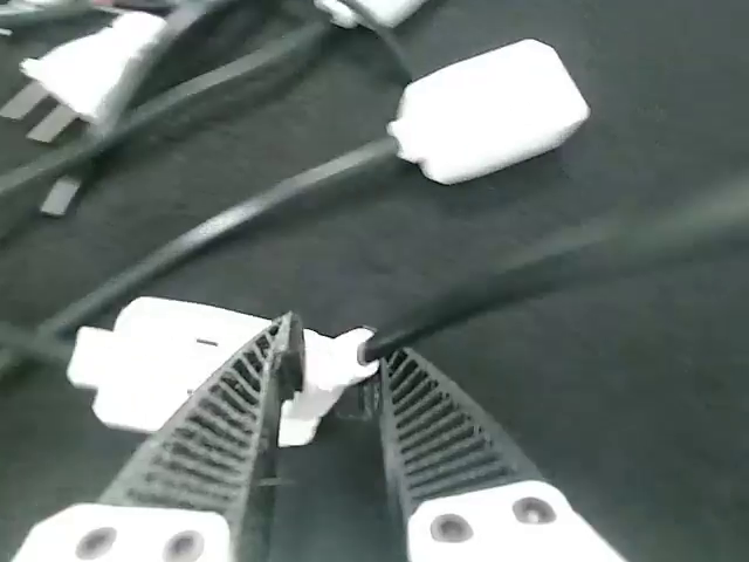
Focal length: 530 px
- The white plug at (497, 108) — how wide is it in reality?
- 0.033 meters.
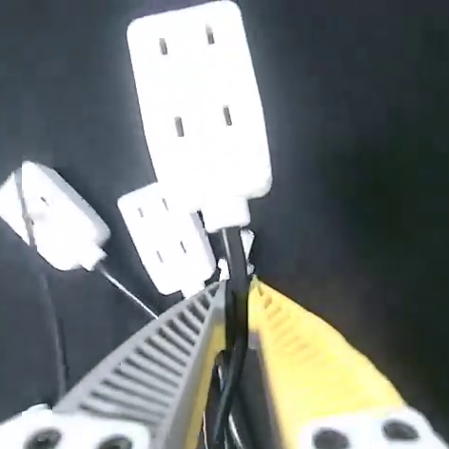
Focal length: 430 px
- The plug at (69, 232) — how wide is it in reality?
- 0.029 meters.
